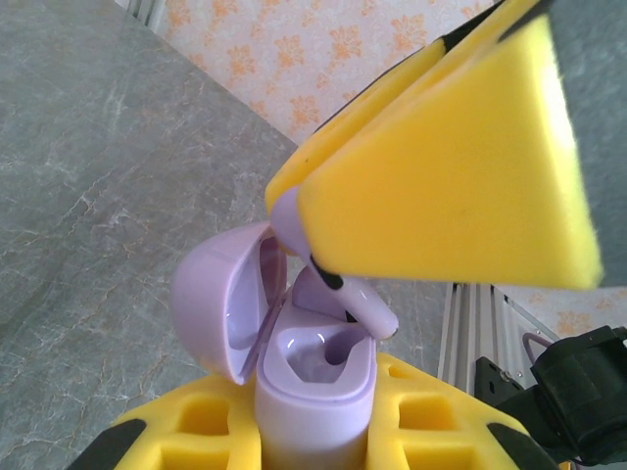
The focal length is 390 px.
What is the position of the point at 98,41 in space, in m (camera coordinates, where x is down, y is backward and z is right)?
(-0.260, -0.510, -0.281)

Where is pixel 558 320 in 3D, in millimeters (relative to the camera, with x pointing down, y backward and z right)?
(140, -630, 413)

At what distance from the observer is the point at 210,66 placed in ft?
2.246

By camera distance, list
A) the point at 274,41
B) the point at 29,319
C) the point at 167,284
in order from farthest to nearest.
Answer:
the point at 274,41, the point at 167,284, the point at 29,319

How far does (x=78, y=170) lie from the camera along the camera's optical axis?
0.335 m

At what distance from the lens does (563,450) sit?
32.3cm

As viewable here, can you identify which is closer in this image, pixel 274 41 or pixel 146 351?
pixel 146 351

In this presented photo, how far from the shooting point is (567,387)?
309 millimetres

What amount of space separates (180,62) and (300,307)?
0.630m

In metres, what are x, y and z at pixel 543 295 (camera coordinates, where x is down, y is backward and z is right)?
(0.097, -0.624, 0.383)

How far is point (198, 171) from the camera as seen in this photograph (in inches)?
16.84

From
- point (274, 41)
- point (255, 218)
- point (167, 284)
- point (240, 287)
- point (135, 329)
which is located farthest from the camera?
point (274, 41)

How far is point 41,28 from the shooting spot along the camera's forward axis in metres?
0.458

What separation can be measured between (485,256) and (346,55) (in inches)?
24.08

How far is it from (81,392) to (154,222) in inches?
6.20

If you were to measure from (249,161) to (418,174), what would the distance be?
472 millimetres

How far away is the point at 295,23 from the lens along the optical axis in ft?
1.979

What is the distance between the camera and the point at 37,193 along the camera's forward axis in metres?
0.296

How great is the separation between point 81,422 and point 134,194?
7.98 inches

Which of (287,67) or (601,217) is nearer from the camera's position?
(601,217)

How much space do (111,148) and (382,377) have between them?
0.385m

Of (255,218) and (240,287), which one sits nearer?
(240,287)

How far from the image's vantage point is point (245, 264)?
7.1 centimetres
